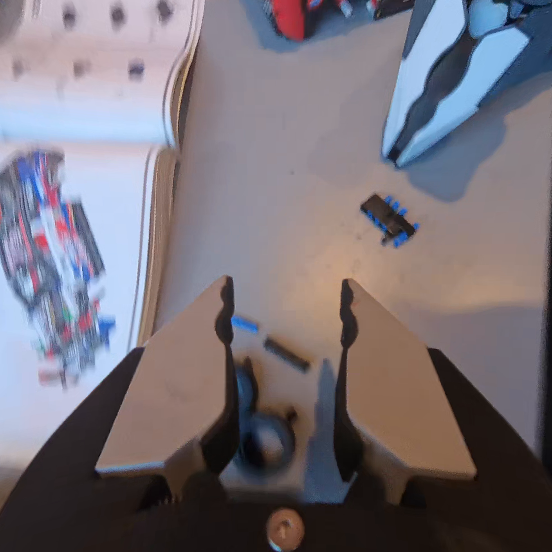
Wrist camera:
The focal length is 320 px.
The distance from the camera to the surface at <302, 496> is 20.3 centimeters.
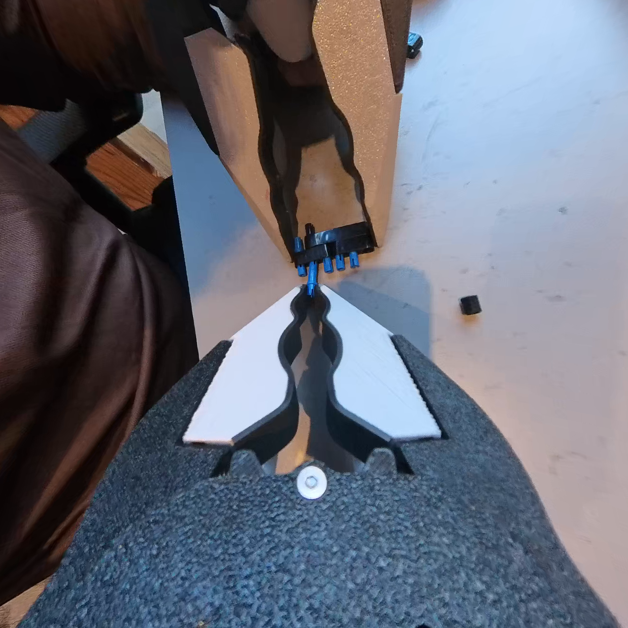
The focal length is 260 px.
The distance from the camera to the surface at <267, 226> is 14.4 centimeters.
